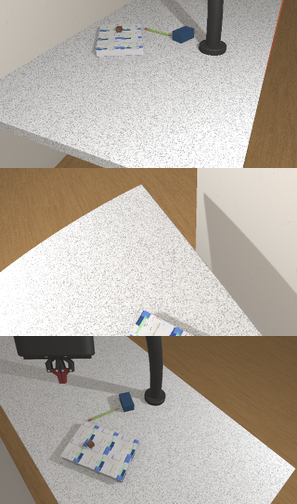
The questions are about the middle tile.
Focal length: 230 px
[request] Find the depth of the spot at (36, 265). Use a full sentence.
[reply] The camera sees the spot at (36, 265) at a depth of 0.621 metres.
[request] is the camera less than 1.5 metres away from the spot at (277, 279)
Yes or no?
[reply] yes
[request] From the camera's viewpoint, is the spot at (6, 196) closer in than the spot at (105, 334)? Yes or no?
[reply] no
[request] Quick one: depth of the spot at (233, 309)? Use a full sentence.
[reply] The spot at (233, 309) sits 0.467 metres from the camera.
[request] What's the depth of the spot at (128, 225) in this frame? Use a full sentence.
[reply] Looking through the camera, the spot at (128, 225) is about 0.627 metres away.
